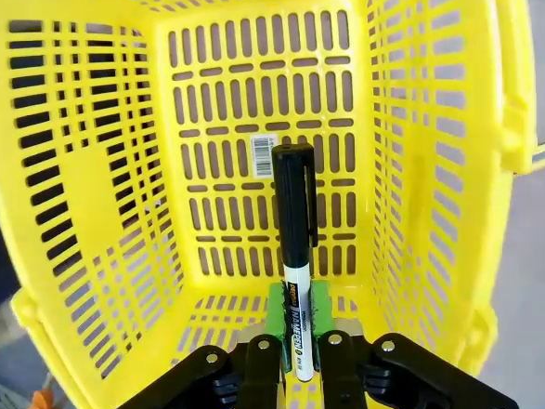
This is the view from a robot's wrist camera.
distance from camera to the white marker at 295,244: 12.8 cm
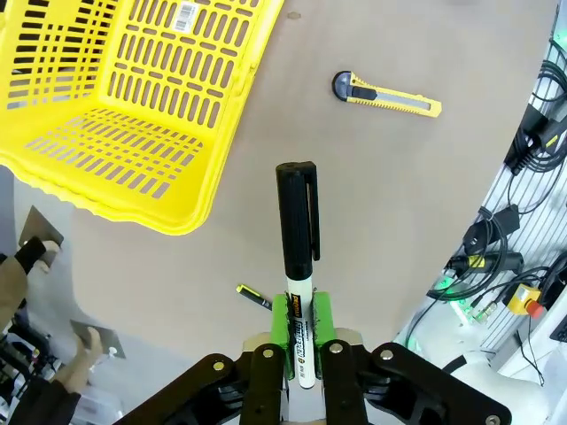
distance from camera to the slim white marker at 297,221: 12.1 cm
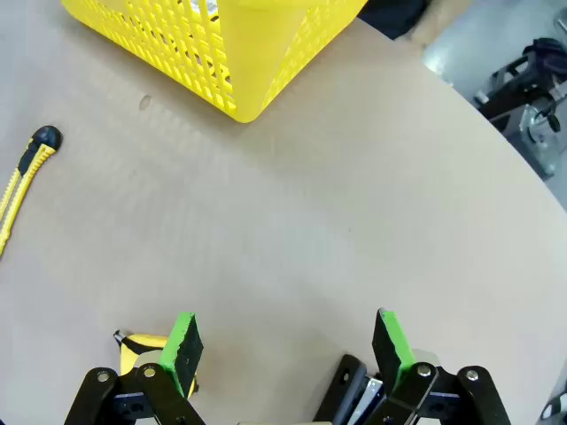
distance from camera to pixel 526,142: 92.0 cm
